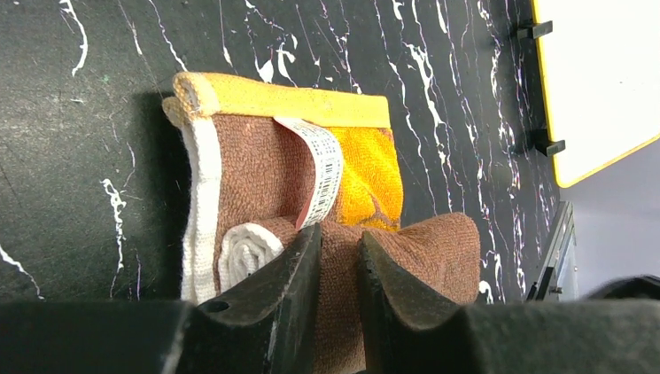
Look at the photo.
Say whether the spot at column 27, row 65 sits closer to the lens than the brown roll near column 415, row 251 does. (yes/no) Yes.
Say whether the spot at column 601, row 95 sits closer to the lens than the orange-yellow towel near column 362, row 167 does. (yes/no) No.
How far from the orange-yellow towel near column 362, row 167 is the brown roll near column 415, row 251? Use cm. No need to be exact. About 5 cm.
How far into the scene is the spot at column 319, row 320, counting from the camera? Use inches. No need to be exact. I'd estimate 5 in.
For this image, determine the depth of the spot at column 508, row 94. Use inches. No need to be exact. It's roughly 17 in from the lens.
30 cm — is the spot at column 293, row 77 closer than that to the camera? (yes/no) Yes.
